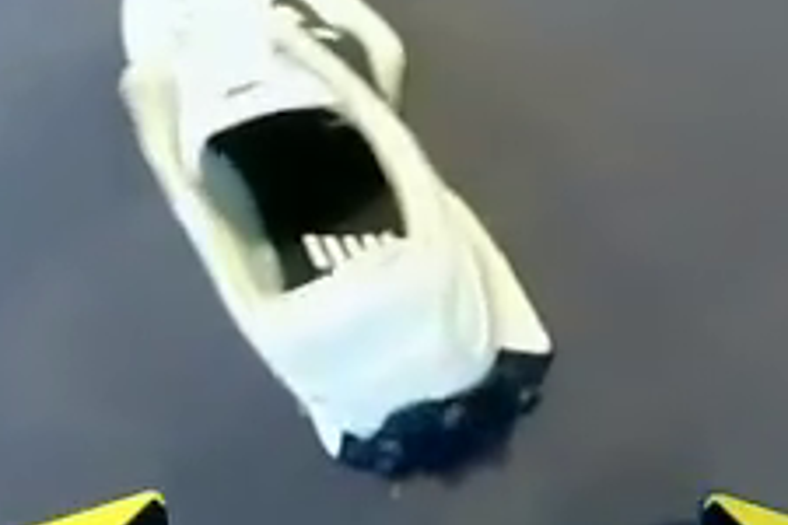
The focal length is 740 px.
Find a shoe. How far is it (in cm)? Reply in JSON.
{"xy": [446, 316], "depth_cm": 19.6}
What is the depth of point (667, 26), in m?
0.31
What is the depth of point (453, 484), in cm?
26.3
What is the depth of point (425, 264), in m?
0.19
